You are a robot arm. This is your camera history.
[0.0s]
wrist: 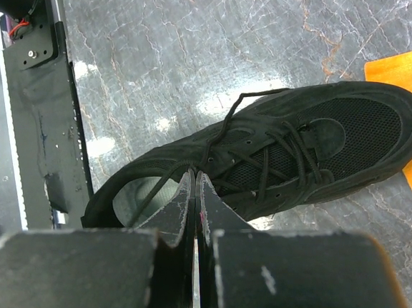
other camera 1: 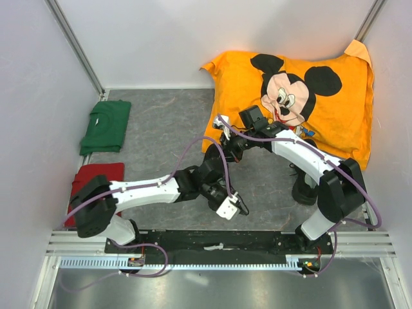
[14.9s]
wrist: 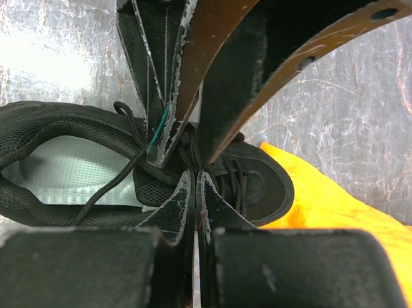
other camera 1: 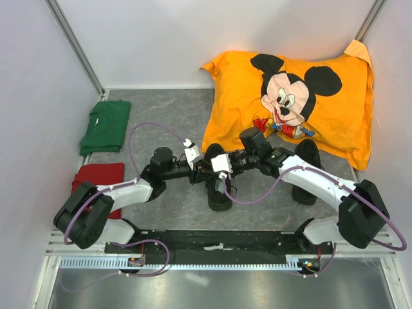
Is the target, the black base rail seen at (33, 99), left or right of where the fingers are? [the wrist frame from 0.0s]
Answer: Left.
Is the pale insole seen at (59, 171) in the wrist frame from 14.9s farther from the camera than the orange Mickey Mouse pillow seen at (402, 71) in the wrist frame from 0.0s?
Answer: No.
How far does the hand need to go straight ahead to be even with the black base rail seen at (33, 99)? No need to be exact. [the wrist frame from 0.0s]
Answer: 23 cm.
